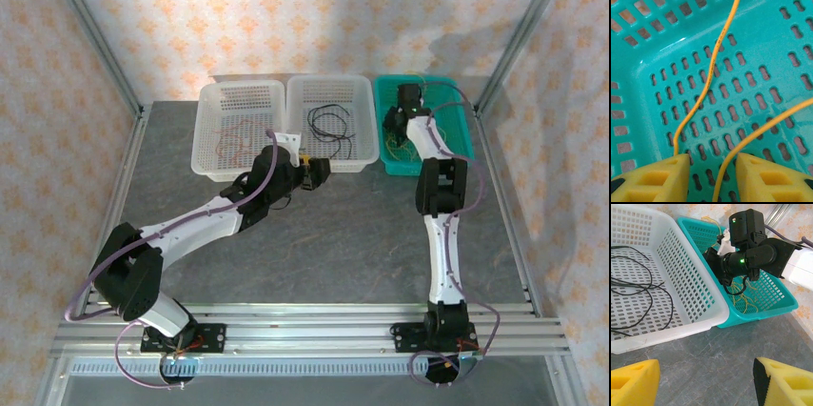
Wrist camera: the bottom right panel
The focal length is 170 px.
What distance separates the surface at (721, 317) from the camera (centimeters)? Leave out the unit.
29.1

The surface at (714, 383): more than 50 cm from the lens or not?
no

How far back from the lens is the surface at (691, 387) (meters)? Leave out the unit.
0.297

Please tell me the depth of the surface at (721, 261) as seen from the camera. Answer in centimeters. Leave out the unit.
38.7

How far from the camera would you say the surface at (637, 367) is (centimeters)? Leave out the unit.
7.8

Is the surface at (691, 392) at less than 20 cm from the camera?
no

